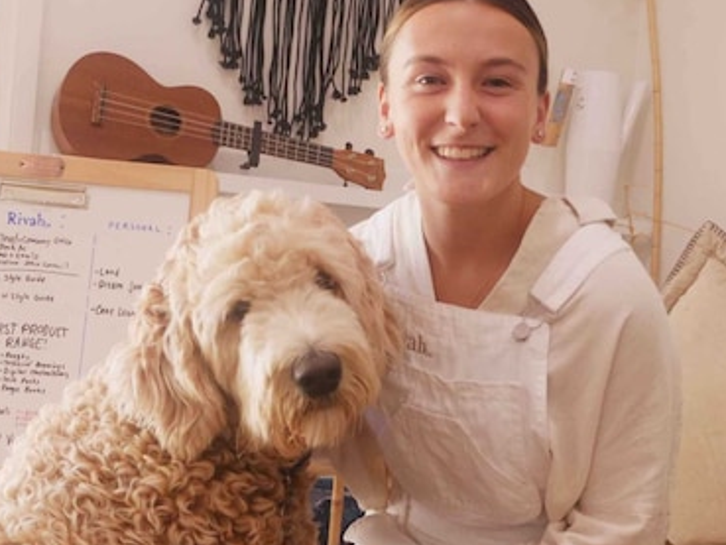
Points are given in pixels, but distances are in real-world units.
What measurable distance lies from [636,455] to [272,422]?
1.44 ft

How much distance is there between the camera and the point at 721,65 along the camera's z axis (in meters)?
2.52

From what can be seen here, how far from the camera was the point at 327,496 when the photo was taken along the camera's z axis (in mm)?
2265

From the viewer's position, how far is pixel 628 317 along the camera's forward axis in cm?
126

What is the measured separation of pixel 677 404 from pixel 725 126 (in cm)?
139

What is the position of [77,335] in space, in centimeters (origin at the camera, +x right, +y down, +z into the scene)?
(-45, 10, 183)

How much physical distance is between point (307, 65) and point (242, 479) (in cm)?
140

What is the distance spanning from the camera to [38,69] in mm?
2231

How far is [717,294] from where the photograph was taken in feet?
6.85

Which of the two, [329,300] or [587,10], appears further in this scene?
[587,10]

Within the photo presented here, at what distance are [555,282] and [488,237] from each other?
0.44 feet

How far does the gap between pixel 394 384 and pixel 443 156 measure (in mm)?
287

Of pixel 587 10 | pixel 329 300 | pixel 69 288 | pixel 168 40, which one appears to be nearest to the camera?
pixel 329 300

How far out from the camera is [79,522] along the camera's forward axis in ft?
3.95

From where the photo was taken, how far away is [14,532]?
1211 mm

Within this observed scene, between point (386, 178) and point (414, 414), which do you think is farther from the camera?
point (386, 178)

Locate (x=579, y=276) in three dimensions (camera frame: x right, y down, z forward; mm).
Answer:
(258, 5, 1278)

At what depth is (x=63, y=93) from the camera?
2.16m

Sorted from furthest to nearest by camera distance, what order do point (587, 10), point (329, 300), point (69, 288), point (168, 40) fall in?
1. point (587, 10)
2. point (168, 40)
3. point (69, 288)
4. point (329, 300)

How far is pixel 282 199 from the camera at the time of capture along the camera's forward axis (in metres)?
1.26

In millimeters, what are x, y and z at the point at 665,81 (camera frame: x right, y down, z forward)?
(778, -490, 2705)

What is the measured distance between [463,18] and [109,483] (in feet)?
2.16
